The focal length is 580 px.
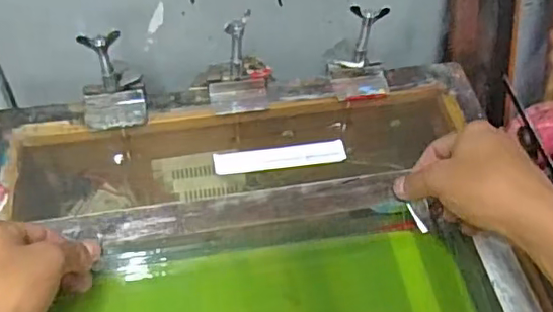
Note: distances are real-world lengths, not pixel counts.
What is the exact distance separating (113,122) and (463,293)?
1.186 ft

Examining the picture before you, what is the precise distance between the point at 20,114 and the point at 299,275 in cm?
32.1

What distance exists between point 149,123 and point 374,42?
331 mm

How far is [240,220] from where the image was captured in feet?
1.55

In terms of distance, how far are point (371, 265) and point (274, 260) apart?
0.08 metres

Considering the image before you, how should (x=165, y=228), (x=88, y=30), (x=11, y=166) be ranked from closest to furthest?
1. (x=165, y=228)
2. (x=11, y=166)
3. (x=88, y=30)

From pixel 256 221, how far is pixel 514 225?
0.20 meters

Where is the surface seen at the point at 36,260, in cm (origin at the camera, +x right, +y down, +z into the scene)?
(-14.6, 6.4, 35.4)

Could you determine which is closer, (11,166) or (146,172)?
(11,166)

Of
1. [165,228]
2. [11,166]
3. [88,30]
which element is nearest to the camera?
[165,228]

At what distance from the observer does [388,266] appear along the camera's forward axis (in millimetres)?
493

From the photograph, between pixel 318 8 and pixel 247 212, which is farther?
pixel 318 8

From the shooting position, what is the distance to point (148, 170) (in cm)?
66.8

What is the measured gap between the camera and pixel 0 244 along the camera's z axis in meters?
0.35

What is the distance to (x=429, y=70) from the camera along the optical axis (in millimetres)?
646

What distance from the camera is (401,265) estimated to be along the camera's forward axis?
49.6 cm

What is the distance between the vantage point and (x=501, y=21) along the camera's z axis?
27.16 inches

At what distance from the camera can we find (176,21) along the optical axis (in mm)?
678

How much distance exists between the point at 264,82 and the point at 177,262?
22.5 cm

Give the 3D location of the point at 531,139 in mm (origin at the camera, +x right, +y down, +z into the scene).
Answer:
(269, -18, 612)

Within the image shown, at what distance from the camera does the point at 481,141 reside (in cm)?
40.9

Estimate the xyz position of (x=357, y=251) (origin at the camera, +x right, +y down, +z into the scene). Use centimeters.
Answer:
(6.9, 8.2, 50.0)
